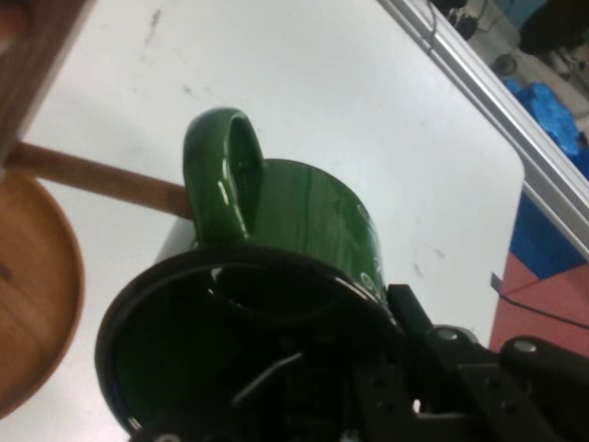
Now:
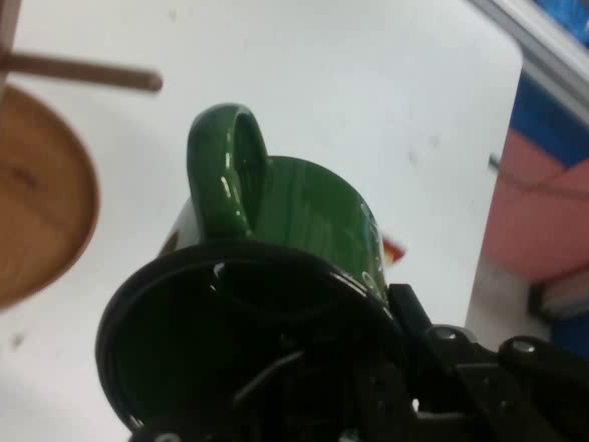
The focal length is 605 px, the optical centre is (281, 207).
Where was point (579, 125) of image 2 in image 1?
[562, 237]
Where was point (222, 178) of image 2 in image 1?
moved
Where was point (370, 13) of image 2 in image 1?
[384, 109]
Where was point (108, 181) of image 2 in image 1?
[95, 275]
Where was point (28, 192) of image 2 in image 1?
[0, 285]
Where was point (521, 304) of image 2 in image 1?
hidden
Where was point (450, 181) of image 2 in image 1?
[456, 298]
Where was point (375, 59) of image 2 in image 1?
[387, 158]
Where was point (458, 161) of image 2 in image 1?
[464, 276]
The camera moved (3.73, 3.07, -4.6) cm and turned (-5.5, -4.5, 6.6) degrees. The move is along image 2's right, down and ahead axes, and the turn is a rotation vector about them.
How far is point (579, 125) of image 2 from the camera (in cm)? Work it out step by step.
Match in image 1: (562, 237)
Lens distortion: small
Without the rotation = (562, 237) rotated by (5.5, 4.5, -6.6) degrees = (621, 142)
Parallax in x = 621 − 579 = 42 px
Pixels from centre = 621 − 281 = 340 px
Depth = (focal length × move right − pixels from centre × move ahead) ÷ parallax = (605 × 3.73 − 340 × (-4.6)) ÷ 42 = (2256.65 − (-1564)) ÷ 42 = 3820.65 ÷ 42 = 91.0 cm
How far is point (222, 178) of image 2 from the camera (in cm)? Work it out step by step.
Match in image 1: it moved, so can't triangulate
Estimated depth ≈ 13.0 cm
